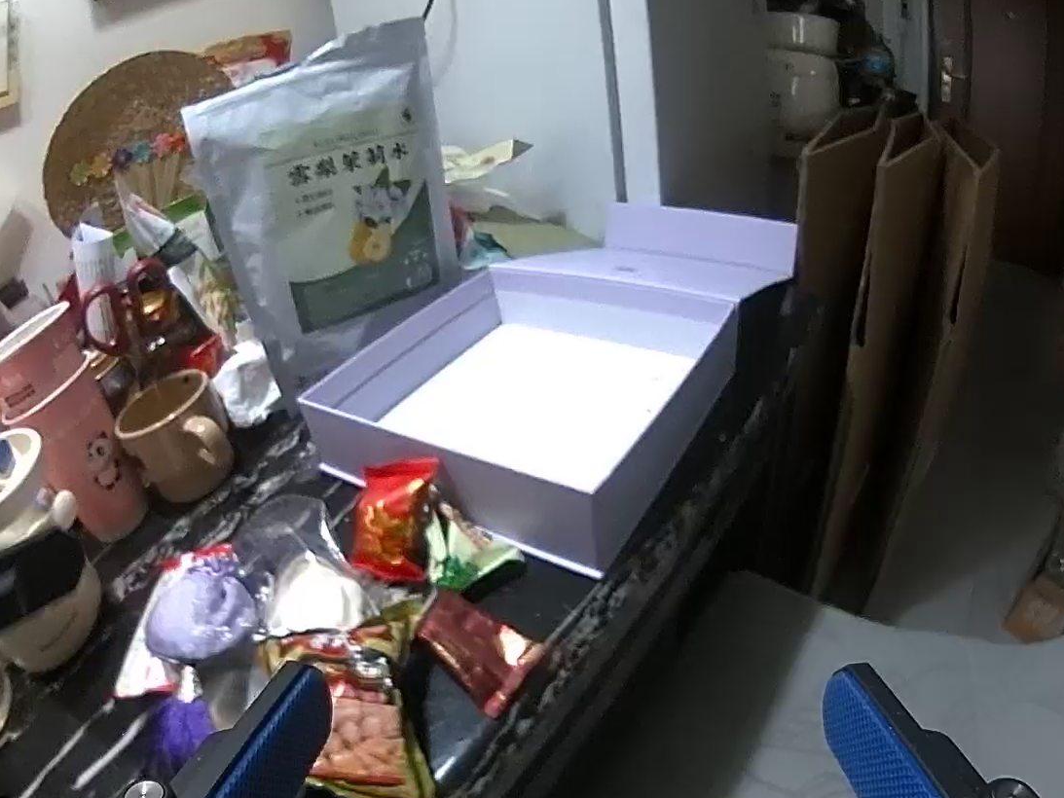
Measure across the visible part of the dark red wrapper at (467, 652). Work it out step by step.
Physical size ≈ 5.6 cm
Opposite edges: (419, 622), (521, 685)
Size in the image = √((521 - 419)² + (685 - 622)²) = 120 px
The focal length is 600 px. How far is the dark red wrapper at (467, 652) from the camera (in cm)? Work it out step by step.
Depth = focal length × physical size / size in the image = 600 × 5.6 / 120 = 28.0 cm
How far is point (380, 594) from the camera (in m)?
0.309
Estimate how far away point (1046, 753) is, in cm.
30.8
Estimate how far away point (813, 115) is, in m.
1.021
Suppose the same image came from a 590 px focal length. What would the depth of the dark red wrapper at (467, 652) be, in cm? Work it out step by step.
Depth = focal length × physical size / size in the image = 590 × 5.6 / 120 = 27.5 cm
